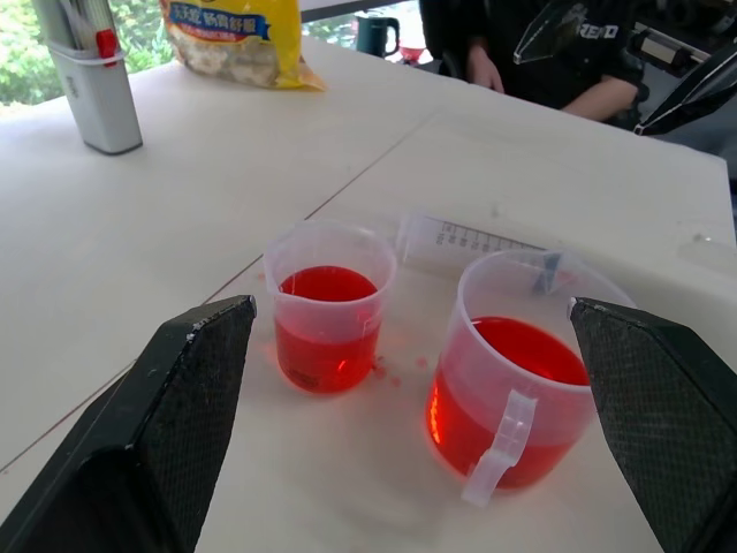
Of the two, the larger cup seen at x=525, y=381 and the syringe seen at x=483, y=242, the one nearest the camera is the larger cup.
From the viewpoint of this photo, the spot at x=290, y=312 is 10 inches away.
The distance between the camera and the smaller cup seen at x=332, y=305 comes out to 9 inches.
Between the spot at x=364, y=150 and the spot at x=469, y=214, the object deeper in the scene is the spot at x=364, y=150.
